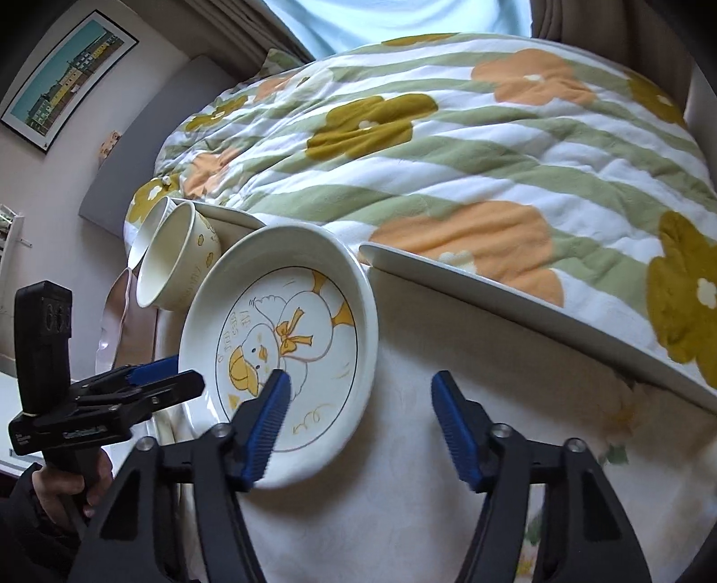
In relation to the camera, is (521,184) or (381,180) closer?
(521,184)

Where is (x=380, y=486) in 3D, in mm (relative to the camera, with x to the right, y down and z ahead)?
(11, 98, 126)

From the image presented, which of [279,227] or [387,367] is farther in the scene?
[279,227]

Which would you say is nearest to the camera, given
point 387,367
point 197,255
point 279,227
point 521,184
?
point 387,367

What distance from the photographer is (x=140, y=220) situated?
2.496 feet

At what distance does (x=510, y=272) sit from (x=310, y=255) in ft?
0.84

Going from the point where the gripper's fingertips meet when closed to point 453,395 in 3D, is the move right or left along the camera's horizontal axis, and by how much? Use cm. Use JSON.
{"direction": "right", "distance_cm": 3.4}

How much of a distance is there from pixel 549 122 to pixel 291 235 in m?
0.49

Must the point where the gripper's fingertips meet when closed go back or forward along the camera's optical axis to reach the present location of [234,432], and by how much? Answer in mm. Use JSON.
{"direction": "back", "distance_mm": 54}

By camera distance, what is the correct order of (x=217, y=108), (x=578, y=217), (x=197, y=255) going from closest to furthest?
1. (x=197, y=255)
2. (x=578, y=217)
3. (x=217, y=108)

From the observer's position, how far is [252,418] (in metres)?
0.08

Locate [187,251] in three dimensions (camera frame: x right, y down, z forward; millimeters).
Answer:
(-140, -45, 190)

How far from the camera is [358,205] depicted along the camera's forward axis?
0.42m

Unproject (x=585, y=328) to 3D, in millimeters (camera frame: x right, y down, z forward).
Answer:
(90, 9, 82)

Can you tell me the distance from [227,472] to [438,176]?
42.9 cm

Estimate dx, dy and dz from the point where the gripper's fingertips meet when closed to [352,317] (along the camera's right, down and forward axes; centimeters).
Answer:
(-0.5, -3.0, 3.0)

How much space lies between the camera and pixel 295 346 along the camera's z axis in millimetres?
174

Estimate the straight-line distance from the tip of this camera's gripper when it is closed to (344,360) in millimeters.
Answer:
29

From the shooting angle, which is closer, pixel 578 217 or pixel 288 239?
pixel 288 239

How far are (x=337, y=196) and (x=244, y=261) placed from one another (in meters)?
0.29

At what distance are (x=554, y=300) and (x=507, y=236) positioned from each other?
0.10 metres

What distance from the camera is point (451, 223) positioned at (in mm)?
354

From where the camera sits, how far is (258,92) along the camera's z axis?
849 mm

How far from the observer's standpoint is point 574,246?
0.901 feet

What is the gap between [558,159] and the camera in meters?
0.31

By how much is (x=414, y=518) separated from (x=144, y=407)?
0.520ft

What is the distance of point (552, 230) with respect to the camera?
29.3 centimetres
